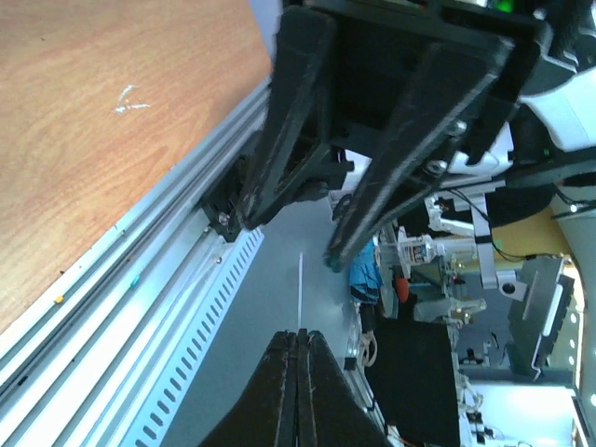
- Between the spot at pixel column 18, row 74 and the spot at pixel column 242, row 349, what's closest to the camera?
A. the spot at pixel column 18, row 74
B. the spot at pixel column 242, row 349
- A. the spot at pixel column 18, row 74
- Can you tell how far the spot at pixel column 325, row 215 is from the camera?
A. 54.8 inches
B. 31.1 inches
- B. 31.1 inches
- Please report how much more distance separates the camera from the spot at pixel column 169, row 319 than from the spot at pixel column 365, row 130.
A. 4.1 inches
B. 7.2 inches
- B. 7.2 inches
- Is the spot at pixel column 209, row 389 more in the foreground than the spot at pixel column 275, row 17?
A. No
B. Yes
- B. Yes
